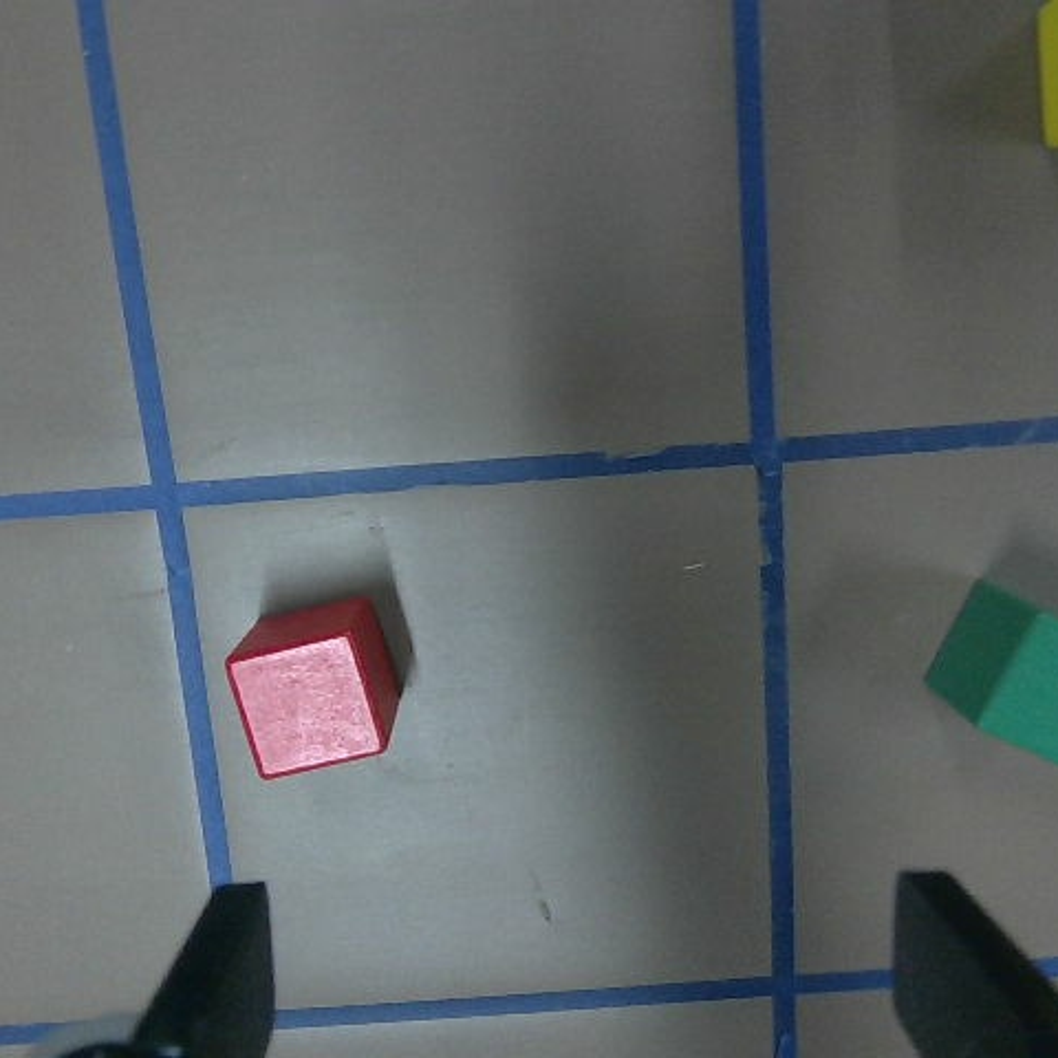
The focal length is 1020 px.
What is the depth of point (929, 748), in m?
0.42
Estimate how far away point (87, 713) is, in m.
0.41
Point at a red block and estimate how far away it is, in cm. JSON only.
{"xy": [316, 684], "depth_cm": 36.4}
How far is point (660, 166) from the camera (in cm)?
36.9
